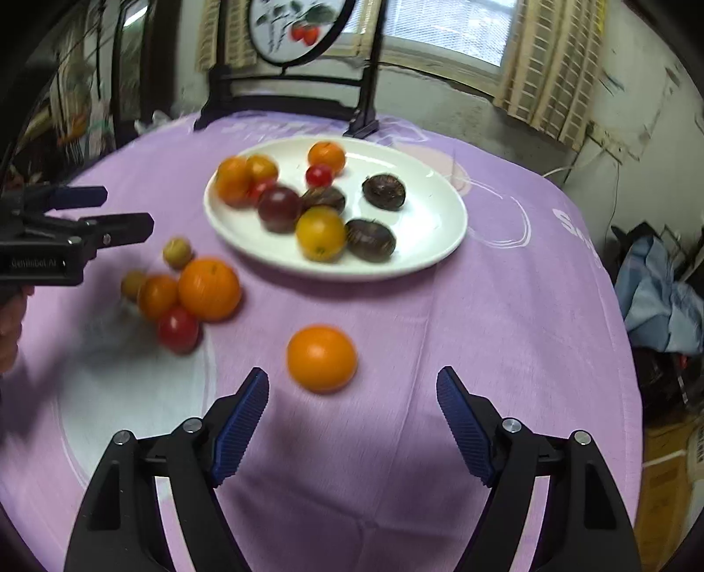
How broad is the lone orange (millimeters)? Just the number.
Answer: 39
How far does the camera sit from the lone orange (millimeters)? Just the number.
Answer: 135
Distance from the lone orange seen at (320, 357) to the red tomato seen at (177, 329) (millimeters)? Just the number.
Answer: 90
